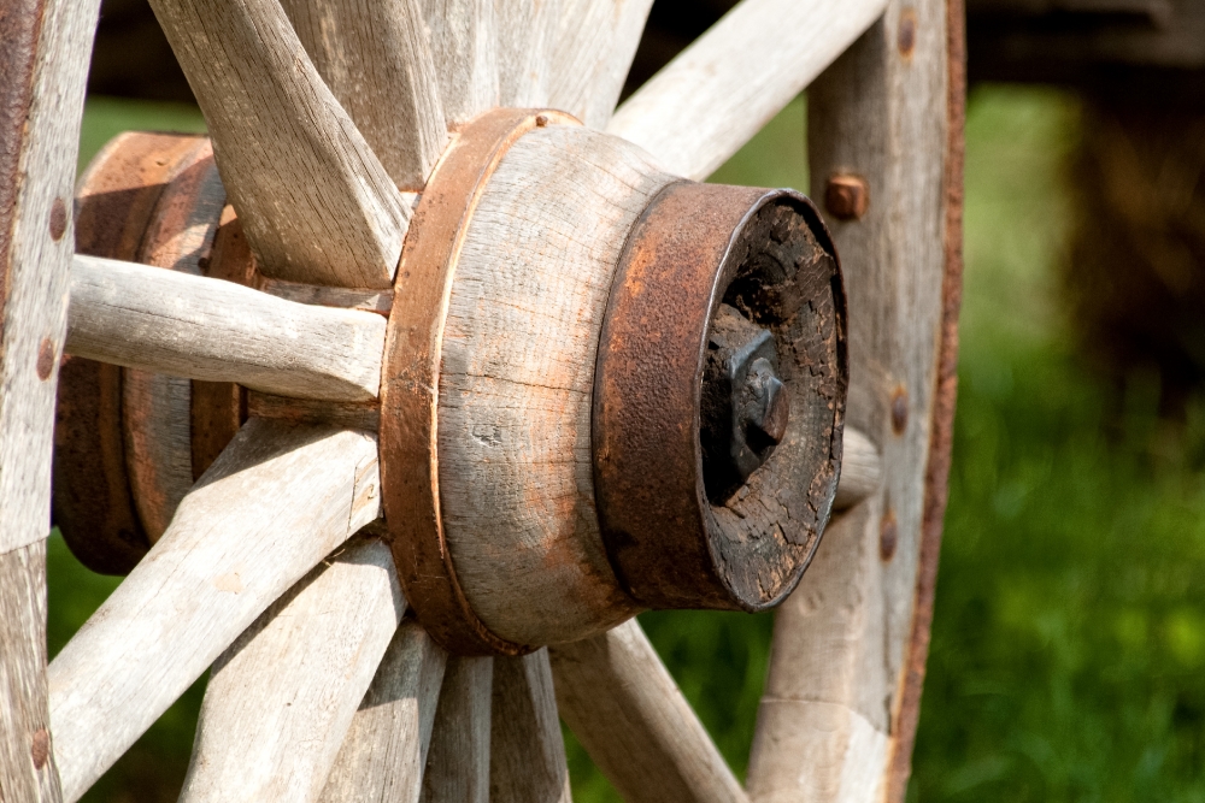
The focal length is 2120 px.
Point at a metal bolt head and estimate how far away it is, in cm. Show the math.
Location: (739, 403)
Edges: (727, 497), (744, 317)
Apparent size = √((744 − 727)² + (497 − 317)²) = 181 px
Actual size ≈ 8.6 cm
Depth = focal length × actual size / apparent size = 2120 × 8.6 / 181 = 100.7 cm
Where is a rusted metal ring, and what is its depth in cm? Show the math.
Location: (424, 378)
Edges: (419, 619), (463, 128)
Apparent size = √((463 − 419)² + (619 − 128)²) = 493 px
Actual size ≈ 22.3 cm
Depth = focal length × actual size / apparent size = 2120 × 22.3 / 493 = 95.9 cm
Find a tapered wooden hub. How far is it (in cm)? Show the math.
Location: (519, 387)
Edges: (74, 362), (839, 399)
Apparent size = √((839 − 74)² + (399 − 362)²) = 766 px
Actual size ≈ 35.1 cm
Depth = focal length × actual size / apparent size = 2120 × 35.1 / 766 = 97.1 cm
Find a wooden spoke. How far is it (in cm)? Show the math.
Location: (221, 332)
Edges: (71, 301), (380, 364)
Apparent size = √((380 − 71)² + (364 − 301)²) = 315 px
Actual size ≈ 13.3 cm
Depth = focal length × actual size / apparent size = 2120 × 13.3 / 315 = 89.5 cm
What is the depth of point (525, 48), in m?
1.072
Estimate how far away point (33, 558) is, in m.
0.778
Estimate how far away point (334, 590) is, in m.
0.952
